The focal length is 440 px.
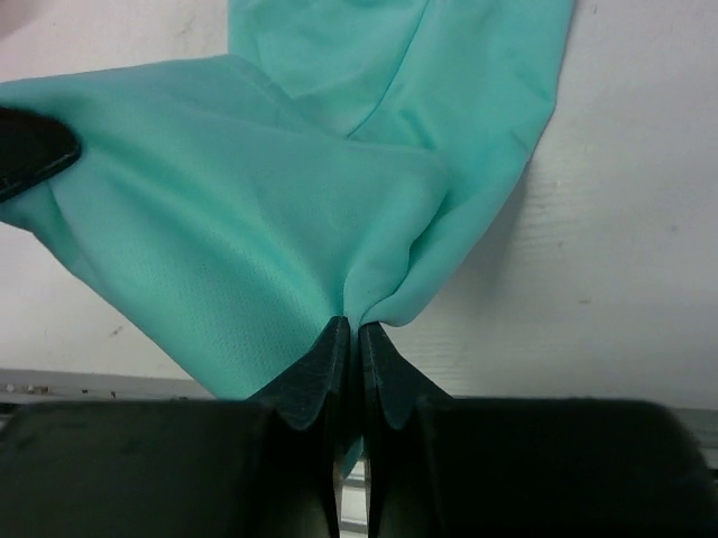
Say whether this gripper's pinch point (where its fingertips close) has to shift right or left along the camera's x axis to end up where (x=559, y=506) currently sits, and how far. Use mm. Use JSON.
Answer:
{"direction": "right", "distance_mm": 16}

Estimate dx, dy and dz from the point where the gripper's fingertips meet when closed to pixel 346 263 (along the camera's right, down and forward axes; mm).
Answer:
(-1, -20, 19)

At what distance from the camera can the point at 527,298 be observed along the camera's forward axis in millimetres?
251

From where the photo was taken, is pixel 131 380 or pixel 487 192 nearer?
pixel 487 192

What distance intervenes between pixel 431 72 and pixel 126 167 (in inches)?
6.99

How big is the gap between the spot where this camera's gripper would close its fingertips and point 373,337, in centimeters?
2.9

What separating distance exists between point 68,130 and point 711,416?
0.317 meters

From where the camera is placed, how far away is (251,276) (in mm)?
166

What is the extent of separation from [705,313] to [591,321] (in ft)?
0.168

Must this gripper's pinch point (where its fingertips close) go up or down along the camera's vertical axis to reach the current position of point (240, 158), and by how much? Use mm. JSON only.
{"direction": "up", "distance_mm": 63}

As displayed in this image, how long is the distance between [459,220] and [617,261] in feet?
0.288

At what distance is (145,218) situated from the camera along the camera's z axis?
0.562 ft

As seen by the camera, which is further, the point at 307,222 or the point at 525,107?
the point at 525,107

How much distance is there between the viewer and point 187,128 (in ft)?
0.589

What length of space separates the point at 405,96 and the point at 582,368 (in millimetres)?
185

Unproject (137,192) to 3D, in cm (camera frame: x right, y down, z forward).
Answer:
(-8.7, -3.0, 17.4)

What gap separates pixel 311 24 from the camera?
0.306 metres

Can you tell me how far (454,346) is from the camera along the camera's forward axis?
0.266 metres

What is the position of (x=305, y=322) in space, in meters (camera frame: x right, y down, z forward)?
(-0.018, 0.020, 0.158)

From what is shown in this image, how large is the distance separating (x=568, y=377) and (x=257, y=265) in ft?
0.597

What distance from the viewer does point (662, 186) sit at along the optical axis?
0.748 ft

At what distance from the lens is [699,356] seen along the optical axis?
0.719ft

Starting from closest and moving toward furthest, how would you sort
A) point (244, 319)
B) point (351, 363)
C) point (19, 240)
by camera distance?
point (351, 363), point (244, 319), point (19, 240)

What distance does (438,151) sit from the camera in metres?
0.256

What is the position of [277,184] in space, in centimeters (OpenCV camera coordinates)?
(-3.2, -3.4, 18.0)

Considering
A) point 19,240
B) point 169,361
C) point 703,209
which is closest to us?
point 703,209

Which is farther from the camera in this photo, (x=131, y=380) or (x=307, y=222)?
(x=131, y=380)
